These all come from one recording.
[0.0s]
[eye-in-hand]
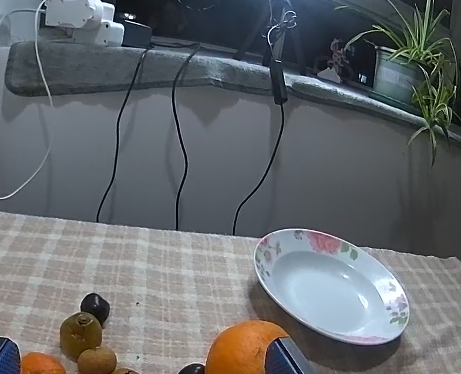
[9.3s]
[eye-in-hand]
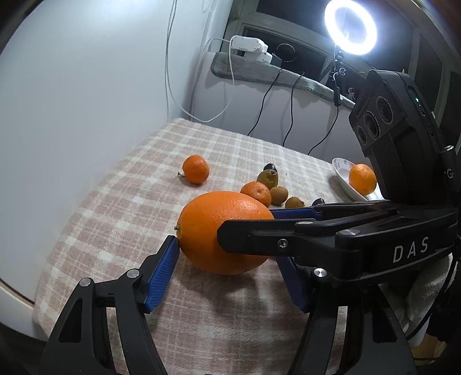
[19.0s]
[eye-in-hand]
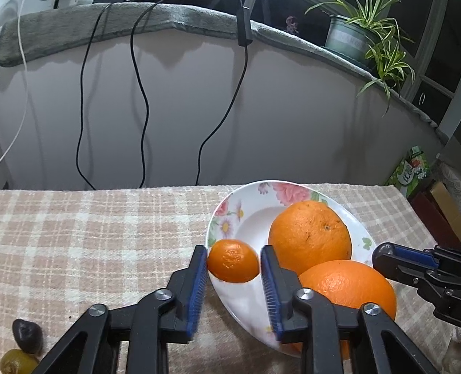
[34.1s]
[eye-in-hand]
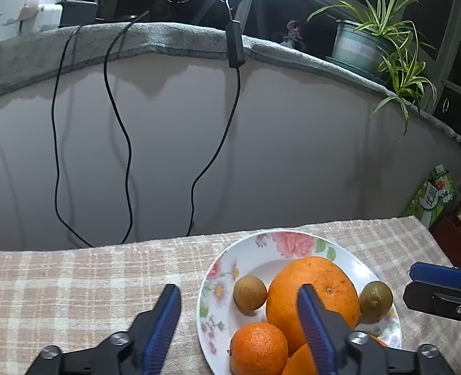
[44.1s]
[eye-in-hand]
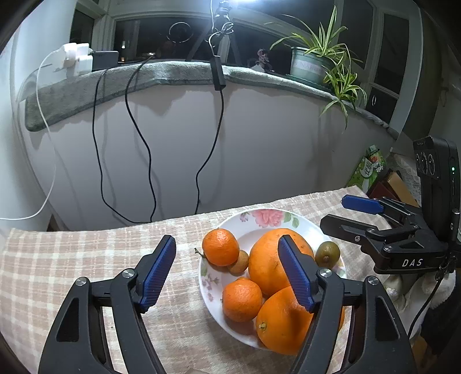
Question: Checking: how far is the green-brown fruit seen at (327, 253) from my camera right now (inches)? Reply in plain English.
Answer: It's 6.6 inches away.

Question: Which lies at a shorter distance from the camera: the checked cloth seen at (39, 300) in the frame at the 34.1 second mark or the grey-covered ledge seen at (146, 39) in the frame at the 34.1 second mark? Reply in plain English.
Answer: The checked cloth, by the look of it.

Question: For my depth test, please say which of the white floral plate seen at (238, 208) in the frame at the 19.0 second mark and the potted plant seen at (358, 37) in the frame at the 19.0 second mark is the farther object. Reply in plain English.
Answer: The farther one is the potted plant.

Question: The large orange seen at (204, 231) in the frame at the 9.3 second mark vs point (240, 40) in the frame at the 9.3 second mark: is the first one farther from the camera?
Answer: no

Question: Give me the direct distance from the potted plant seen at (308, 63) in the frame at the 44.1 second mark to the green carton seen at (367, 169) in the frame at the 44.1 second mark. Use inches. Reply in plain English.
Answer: I get 21.8 inches.

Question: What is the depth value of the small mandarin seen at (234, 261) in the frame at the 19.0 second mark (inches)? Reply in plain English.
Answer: Maybe 4.2 inches.

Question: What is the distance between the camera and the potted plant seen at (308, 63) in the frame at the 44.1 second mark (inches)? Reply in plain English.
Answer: Somewhere near 14.3 inches.

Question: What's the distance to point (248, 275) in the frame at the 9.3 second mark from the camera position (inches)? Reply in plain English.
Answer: Close to 5.8 inches.

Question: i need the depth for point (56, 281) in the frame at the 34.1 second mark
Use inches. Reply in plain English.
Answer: 6.6 inches or so.

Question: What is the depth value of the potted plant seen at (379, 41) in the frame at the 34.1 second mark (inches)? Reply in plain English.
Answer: 15.2 inches or so.

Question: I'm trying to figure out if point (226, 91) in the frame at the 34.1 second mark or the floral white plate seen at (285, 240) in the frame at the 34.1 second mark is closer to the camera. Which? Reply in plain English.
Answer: The nearer one is the floral white plate seen at (285, 240) in the frame at the 34.1 second mark.

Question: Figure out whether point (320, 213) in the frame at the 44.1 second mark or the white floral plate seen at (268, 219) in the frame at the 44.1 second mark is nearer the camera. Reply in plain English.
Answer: Looks like the white floral plate seen at (268, 219) in the frame at the 44.1 second mark.

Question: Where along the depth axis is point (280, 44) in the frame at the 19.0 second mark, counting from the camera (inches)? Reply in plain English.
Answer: Roughly 12.4 inches.

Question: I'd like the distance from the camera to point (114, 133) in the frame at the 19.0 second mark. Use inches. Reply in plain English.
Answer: Point (114, 133) in the frame at the 19.0 second mark sits about 13.7 inches away.

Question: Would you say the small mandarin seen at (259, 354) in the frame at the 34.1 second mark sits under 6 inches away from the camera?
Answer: yes

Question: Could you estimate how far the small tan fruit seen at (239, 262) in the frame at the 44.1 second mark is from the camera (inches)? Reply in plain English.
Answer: I'd say 6.8 inches.

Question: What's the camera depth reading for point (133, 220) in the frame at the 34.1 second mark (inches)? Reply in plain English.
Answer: 17.0 inches from the camera.

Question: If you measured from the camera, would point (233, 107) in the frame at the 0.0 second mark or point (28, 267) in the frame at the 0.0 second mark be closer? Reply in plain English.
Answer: Going with point (28, 267) in the frame at the 0.0 second mark.

